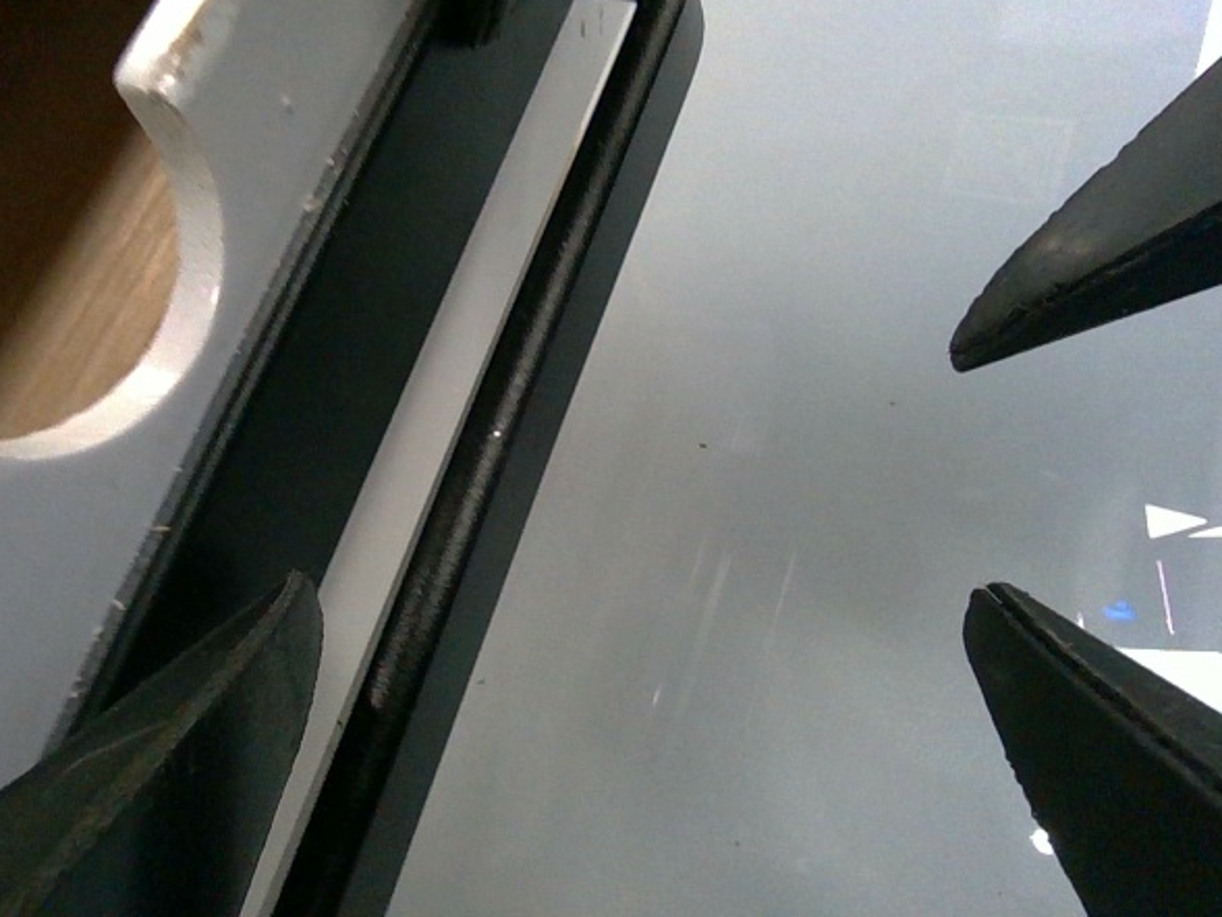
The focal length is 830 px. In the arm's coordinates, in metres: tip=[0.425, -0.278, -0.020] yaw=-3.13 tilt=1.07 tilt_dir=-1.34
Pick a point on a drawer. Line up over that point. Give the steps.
Drawer: at (289, 150)
Spot straight below the gripper: (777, 763)
Offset right in the picture ≈ -0.025 m
Offset up in the picture ≈ 0.039 m
Picture right, in the arm's axes = (cos(yaw), sin(yaw)) = (cos(-3.13), sin(-3.13)) = (-1.000, -0.012)
Picture up, in the arm's axes = (-sin(yaw), cos(yaw)) = (0.012, -1.000)
Move = offset right * picture right + offset up * picture up = -0.025 * (-1.000, -0.012) + 0.039 * (0.012, -1.000) = (0.025, -0.039) m
New position = tip + move = (0.425, -0.278) + (0.025, -0.039) = (0.450, -0.317) m
Distance to move = sqrt(0.025^2 + (-0.039)^2) = 0.046 m
Lined up already (within 0.02 m)? 0.046 >= 0.02, so no
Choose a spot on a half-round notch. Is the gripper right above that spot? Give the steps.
Half-round notch: at (50, 316)
Spot straight below the gripper: (777, 763)
Offset right in the picture ≈ -0.141 m
Offset up in the picture ≈ 0.086 m
Picture right, in the arm's axes = (cos(yaw), sin(yaw)) = (cos(-3.13), sin(-3.13)) = (-1.000, -0.012)
Picture up, in the arm's axes = (-sin(yaw), cos(yaw)) = (0.012, -1.000)
Move = offset right * picture right + offset up * picture up = -0.141 * (-1.000, -0.012) + 0.086 * (0.012, -1.000) = (0.142, -0.084) m
New position = tip + move = (0.425, -0.278) + (0.142, -0.084) = (0.567, -0.362) m
Distance to move = sqrt(0.142^2 + (-0.084)^2) = 0.165 m
Lined up (within 0.02 m)? 0.165 >= 0.02, so no
